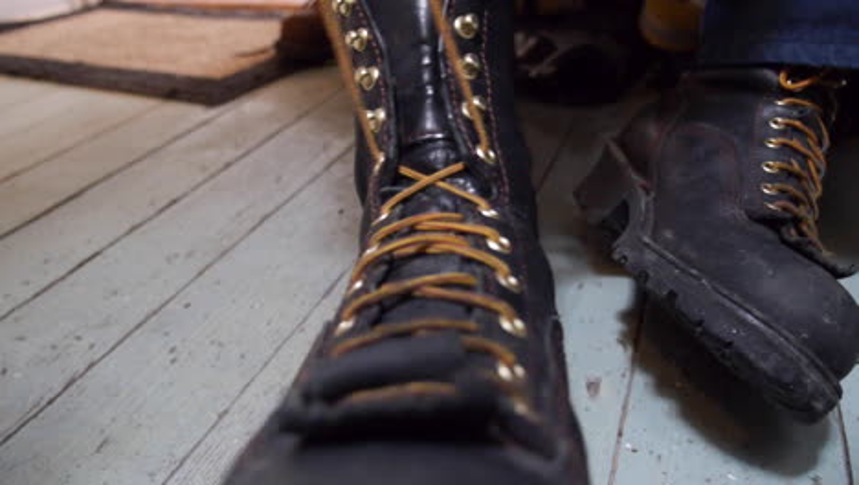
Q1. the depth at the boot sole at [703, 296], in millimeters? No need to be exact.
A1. The boot sole at [703, 296] sits about 615 millimetres away.

